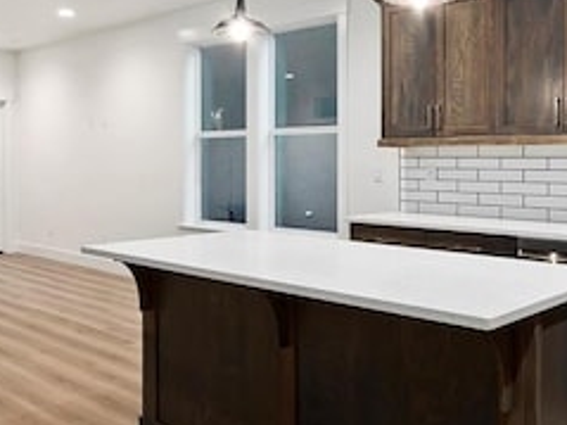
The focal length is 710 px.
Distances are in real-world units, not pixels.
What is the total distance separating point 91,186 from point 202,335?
5.33 m

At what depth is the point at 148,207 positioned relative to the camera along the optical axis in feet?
23.7

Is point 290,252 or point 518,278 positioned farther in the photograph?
point 290,252

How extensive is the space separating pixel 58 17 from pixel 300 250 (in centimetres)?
512

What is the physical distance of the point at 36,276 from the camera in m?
7.49

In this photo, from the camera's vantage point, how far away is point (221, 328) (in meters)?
2.97

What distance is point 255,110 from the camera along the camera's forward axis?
19.8ft

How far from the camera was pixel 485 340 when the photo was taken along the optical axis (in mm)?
2183

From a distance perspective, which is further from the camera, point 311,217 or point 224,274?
point 311,217

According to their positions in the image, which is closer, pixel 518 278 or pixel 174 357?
pixel 518 278

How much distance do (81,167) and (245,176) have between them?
2620mm

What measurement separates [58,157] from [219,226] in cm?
293

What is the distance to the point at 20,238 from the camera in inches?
363

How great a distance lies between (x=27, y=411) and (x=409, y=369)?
221 cm

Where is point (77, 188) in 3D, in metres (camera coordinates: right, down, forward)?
(-2.41, -0.29, 8.17)

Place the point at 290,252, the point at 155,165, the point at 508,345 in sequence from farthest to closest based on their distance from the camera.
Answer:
the point at 155,165, the point at 290,252, the point at 508,345

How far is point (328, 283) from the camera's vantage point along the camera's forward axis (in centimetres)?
221

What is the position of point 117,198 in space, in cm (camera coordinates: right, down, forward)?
(-180, -17, 762)

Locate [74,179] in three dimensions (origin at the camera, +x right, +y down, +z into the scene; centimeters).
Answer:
(-245, -40, 821)

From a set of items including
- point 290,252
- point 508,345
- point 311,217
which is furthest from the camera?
point 311,217

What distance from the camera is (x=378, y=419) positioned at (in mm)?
2460

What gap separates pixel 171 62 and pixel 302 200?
2034 mm

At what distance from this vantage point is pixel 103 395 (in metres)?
3.93
